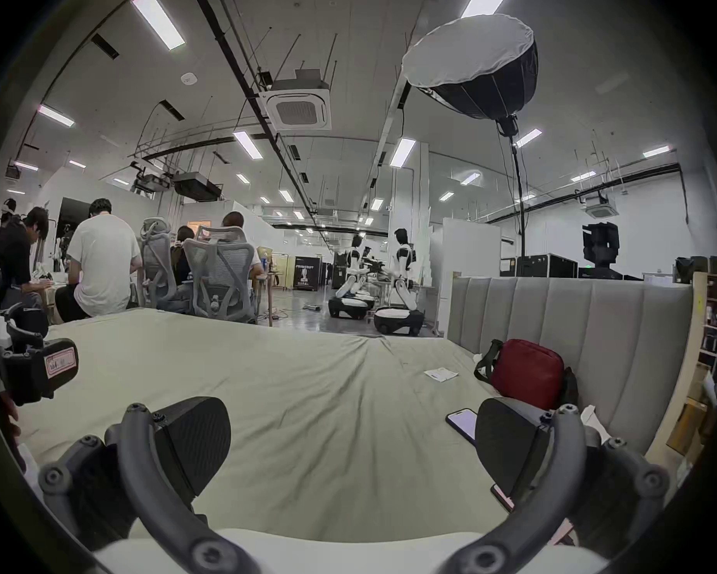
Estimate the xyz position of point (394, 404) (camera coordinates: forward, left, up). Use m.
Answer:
(0.483, -0.089, -0.286)

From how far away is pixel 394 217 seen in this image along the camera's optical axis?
583.3 cm

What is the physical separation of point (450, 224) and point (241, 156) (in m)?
6.367

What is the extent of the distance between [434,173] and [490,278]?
657.7 centimetres

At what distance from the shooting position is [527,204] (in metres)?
5.595

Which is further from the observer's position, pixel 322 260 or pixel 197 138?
pixel 322 260

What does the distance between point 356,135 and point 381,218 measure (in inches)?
113.96

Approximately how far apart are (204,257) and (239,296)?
0.380 m

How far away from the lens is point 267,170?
20.630 ft

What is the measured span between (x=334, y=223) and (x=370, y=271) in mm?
4607

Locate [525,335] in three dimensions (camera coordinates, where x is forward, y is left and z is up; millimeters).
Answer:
(584, -552, -159)

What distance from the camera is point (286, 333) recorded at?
997 mm

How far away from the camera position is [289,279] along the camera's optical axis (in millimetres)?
6940

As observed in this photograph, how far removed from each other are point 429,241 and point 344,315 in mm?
2078

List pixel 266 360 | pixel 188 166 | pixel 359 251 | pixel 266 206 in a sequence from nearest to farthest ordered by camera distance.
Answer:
pixel 266 360, pixel 359 251, pixel 188 166, pixel 266 206

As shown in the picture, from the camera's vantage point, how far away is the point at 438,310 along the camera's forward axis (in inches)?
122.65

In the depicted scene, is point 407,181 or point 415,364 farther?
point 407,181

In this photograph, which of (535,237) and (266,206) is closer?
(535,237)

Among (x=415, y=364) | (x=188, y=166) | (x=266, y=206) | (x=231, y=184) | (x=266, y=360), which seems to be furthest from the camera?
(x=266, y=206)

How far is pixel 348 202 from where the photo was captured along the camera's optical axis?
7.500 meters

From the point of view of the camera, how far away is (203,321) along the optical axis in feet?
3.235

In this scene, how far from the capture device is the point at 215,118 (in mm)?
3636

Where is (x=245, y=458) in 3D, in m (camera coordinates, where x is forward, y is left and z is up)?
(0.249, 0.180, -0.272)
